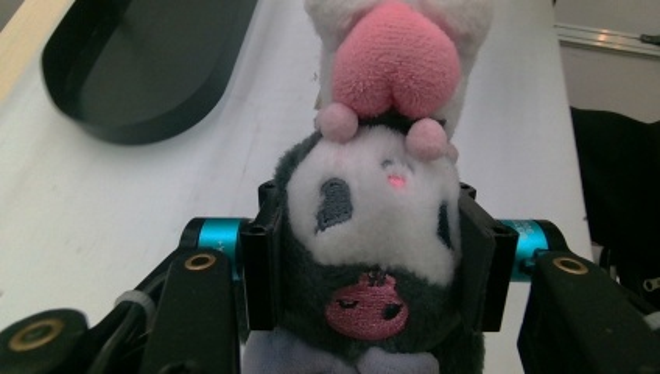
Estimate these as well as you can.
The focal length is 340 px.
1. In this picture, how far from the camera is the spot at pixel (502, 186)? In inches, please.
About 10.2 in
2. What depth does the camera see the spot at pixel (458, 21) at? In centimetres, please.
About 7.5 cm
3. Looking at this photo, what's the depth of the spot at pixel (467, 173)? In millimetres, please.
About 264 mm
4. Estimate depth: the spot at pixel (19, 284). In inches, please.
About 9.1 in
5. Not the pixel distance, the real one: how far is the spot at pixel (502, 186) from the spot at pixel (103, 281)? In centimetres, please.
About 29.9 cm
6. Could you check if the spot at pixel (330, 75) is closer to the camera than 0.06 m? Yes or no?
No
